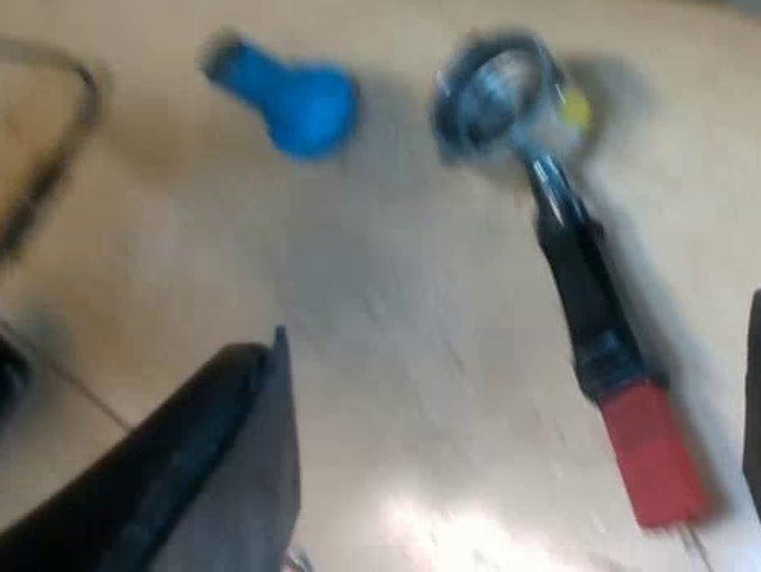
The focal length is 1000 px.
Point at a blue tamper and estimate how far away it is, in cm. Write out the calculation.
Position in the image: (287, 94)
Endpoints: (209, 79), (356, 124)
Apparent size = sqrt((356 - 209)**2 + (124 - 79)**2) = 154 px
True size ~ 6.9 cm
Depth = focal length * true size / apparent size = 1000 * 6.9 / 154 = 44.8 cm
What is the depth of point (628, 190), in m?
0.391
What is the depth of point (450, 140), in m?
0.396
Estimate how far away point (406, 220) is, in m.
0.440
